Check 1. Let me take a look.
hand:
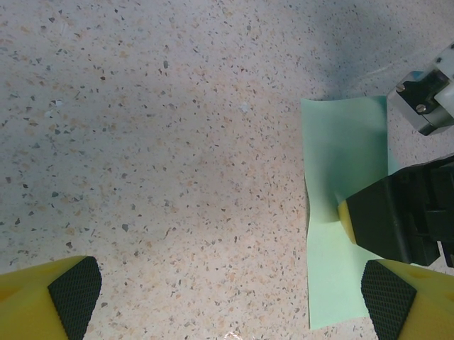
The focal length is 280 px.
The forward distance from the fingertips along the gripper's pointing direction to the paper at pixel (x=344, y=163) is 16.9 cm.
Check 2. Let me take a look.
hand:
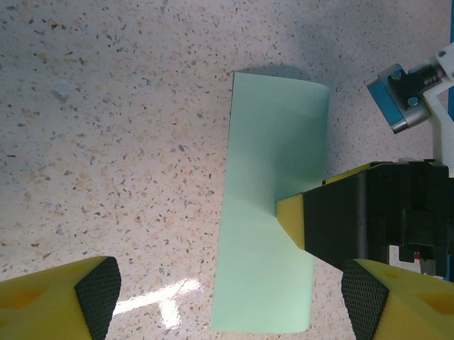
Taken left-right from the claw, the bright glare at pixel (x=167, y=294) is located 4.1 cm left.
